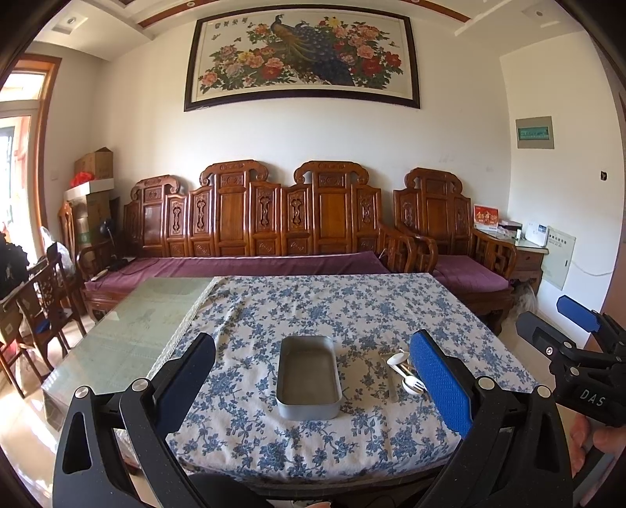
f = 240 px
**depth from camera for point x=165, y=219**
1.63 m

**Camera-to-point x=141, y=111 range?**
1.36 m

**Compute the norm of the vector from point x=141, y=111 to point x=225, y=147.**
0.99 m

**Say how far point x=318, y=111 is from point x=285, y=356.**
1.63 m

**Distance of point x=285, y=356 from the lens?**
0.56 m

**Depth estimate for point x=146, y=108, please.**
1.36 m

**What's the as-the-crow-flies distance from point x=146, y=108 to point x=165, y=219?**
1.05 m

